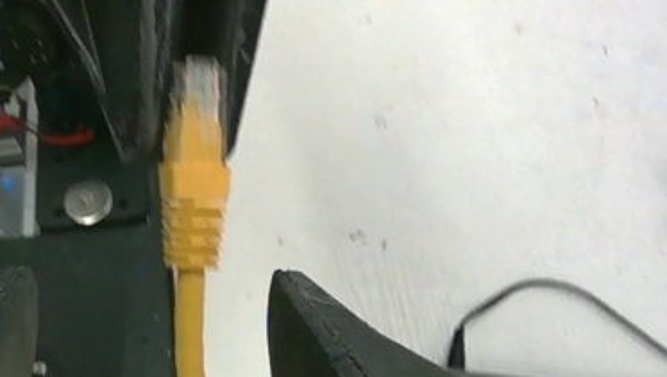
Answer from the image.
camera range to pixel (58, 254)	44.5cm
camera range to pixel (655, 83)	53.0cm
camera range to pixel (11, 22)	38.6cm
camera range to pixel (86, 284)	43.7cm
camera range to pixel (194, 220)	15.7cm
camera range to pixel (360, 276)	45.1cm
